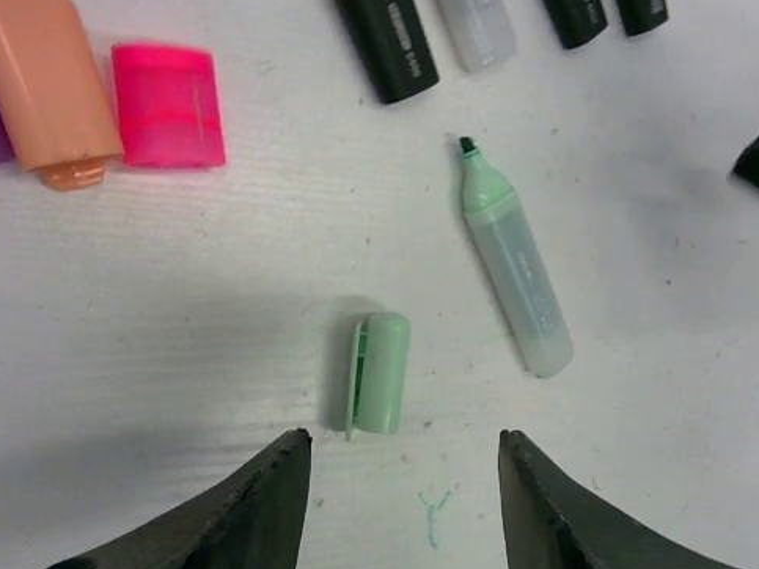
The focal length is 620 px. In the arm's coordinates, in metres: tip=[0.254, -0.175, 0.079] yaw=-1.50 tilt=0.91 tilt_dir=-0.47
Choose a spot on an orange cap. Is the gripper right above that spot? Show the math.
Orange cap: pixel (25, 30)
Going straight down, the gripper lands at: (302, 394)
Error right in the image ≈ -0.073 m
Error up in the image ≈ 0.095 m
Image right, in the arm's axes = (cos(yaw), sin(yaw)) = (cos(-1.50), sin(-1.50)) = (0.071, -0.997)
Image up, in the arm's axes = (-sin(yaw), cos(yaw)) = (0.997, 0.071)
Move = error right × image right + error up × image up = -0.073 × (0.071, -0.997) + 0.095 × (0.997, 0.071) = (0.090, 0.080) m
Target = tip + move = (0.254, -0.175) + (0.090, 0.080) = (0.344, -0.095) m
Distance to move = √(0.090² + 0.080²) = 0.120 m
Lined up (within 0.02 m)? 0.120 ≥ 0.02, so no
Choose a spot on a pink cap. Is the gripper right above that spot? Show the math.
Pink cap: pixel (165, 85)
Going straight down, the gripper lands at: (302, 394)
Error right in the image ≈ -0.044 m
Error up in the image ≈ 0.089 m
Image right, in the arm's axes = (cos(yaw), sin(yaw)) = (cos(-1.50), sin(-1.50)) = (0.071, -0.997)
Image up, in the arm's axes = (-sin(yaw), cos(yaw)) = (0.997, 0.071)
Move = error right × image right + error up × image up = -0.044 × (0.071, -0.997) + 0.089 × (0.997, 0.071) = (0.086, 0.050) m
Target = tip + move = (0.254, -0.175) + (0.086, 0.050) = (0.340, -0.125) m
Distance to move = √(0.086² + 0.050²) = 0.099 m
Lined up (within 0.02 m)? 0.099 ≥ 0.02, so no
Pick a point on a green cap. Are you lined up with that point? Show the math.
Green cap: pixel (371, 411)
Going straight down, the gripper lands at: (302, 394)
Error right in the image ≈ 0.017 m
Error up in the image ≈ -0.004 m
Image right, in the arm's axes = (cos(yaw), sin(yaw)) = (cos(-1.50), sin(-1.50)) = (0.071, -0.997)
Image up, in the arm's axes = (-sin(yaw), cos(yaw)) = (0.997, 0.071)
Move = error right × image right + error up × image up = 0.017 × (0.071, -0.997) + (-0.004) × (0.997, 0.071) = (-0.003, -0.017) m
Target = tip + move = (0.254, -0.175) + (-0.003, -0.017) = (0.251, -0.192) m
Distance to move = √((-0.003)² + (-0.017)²) = 0.017 m
Lined up (within 0.02 m)? 0.017 < 0.02, so yes
